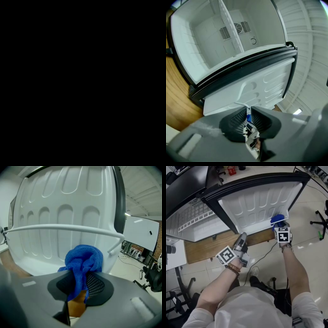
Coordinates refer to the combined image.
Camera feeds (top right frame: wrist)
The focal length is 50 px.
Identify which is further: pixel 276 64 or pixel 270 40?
pixel 270 40

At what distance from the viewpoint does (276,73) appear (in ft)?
0.542

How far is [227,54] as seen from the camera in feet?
0.968

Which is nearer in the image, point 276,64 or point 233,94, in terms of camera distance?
point 233,94

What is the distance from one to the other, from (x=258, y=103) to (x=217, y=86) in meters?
0.223

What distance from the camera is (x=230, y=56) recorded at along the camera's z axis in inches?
12.01

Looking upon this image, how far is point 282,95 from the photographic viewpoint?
0.289 meters

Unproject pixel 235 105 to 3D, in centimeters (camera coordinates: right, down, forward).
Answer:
(-5.2, 10.5, 19.0)

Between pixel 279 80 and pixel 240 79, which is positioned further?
pixel 279 80

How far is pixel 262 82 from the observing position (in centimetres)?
16.8

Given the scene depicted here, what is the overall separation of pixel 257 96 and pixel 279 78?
128 millimetres

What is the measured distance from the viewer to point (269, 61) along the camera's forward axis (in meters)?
0.118

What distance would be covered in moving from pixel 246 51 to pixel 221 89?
16.1 cm

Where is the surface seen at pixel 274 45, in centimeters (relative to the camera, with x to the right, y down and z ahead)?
(10.9, -14.6, 15.3)

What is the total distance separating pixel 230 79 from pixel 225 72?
0.023 m

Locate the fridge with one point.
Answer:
(202, 48)

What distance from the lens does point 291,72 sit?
188mm

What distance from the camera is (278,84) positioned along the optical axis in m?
0.206
